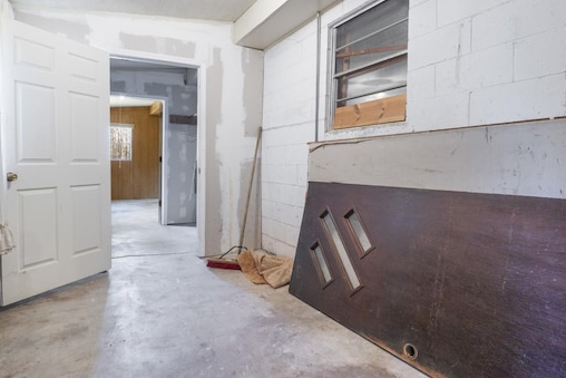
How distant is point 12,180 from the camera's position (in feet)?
7.65

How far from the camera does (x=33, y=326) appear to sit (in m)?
2.12

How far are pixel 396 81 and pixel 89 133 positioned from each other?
2.43 metres

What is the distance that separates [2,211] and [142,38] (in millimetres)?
2027

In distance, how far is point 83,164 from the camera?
2837mm

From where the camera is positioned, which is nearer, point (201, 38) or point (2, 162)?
point (2, 162)

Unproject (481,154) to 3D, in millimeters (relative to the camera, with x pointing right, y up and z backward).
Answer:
(934, 166, -1716)

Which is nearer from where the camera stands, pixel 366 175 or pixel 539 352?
pixel 539 352

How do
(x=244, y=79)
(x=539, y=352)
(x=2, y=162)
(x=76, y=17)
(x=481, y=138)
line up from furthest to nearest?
(x=244, y=79), (x=76, y=17), (x=2, y=162), (x=481, y=138), (x=539, y=352)

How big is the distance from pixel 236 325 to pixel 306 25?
8.34ft

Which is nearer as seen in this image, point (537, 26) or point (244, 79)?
point (537, 26)

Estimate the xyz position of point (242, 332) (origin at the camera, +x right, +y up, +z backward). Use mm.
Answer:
(-242, -842, -2116)

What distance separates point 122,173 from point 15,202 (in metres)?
7.40

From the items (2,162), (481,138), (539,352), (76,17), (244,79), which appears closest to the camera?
(539,352)

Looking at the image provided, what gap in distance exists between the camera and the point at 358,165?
2.37 m

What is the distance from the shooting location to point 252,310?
244 cm

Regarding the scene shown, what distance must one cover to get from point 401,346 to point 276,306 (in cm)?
92

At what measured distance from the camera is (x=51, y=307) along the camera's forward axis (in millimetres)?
2404

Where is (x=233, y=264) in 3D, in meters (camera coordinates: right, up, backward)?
(-0.47, -0.71, -3.34)

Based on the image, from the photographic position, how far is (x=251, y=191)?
3.85 m

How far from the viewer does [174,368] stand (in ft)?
5.70

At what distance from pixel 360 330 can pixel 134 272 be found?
2.11 m

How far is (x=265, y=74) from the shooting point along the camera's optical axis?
150 inches
